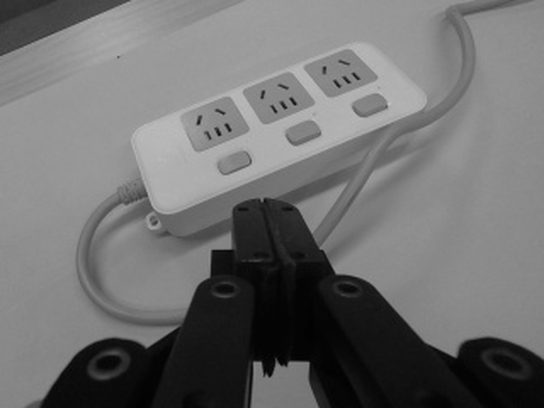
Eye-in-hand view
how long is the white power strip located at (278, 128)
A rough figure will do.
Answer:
Along its longest axis, the white power strip located at (278, 128) measures 16 centimeters.
